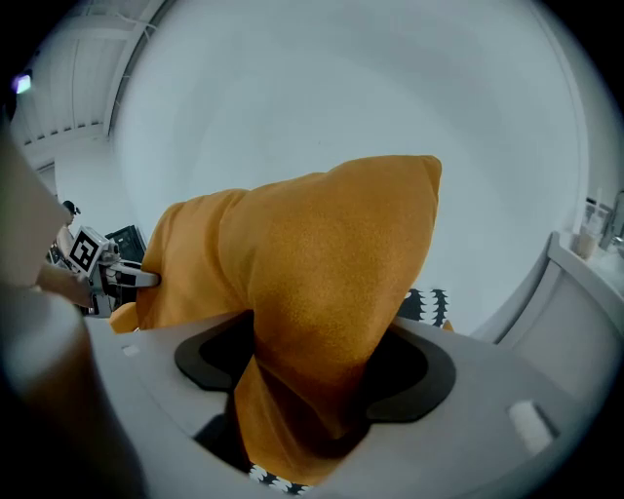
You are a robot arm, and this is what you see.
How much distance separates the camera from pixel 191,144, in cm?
approximately 44.6 centimetres

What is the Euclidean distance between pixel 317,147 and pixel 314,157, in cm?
approximately 2.6 centimetres

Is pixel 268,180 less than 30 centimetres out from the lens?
nope

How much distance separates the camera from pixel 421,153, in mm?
approximately 253 millimetres

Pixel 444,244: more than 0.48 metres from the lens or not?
nope

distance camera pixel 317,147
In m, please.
approximately 0.328 metres

